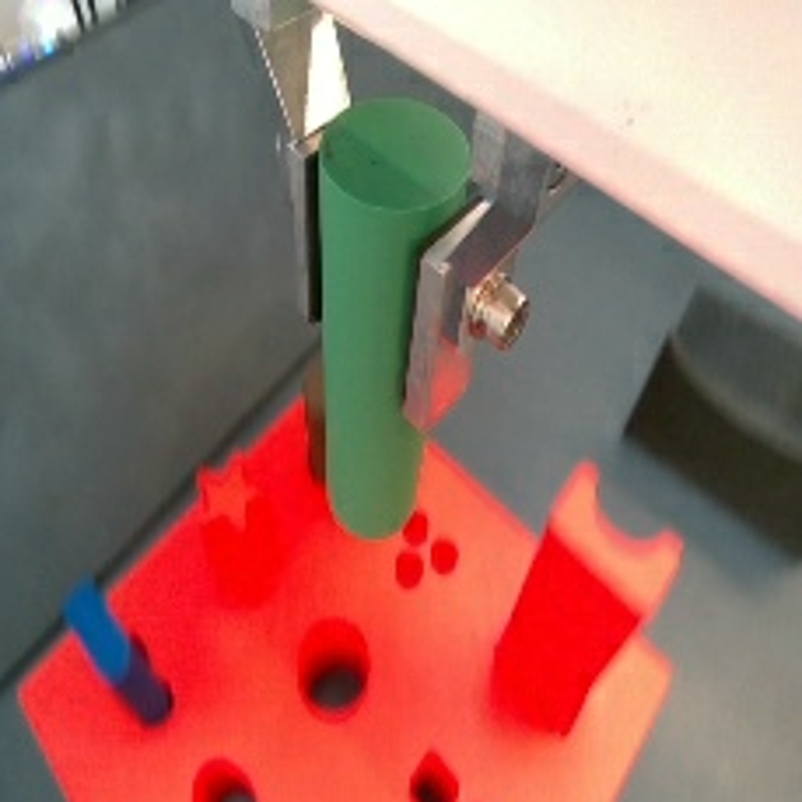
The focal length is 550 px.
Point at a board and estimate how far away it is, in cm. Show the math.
Position in the image: (292, 754)
Opposite edges: (54, 649), (653, 649)
Apparent span = 653 − 54 = 599 px
Actual span ≈ 30.2 cm
Distance = focal length × actual span / apparent span = 550 × 30.2 / 599 = 27.7 cm
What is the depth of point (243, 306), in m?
0.39
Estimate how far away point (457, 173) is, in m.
0.12
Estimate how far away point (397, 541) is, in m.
0.30
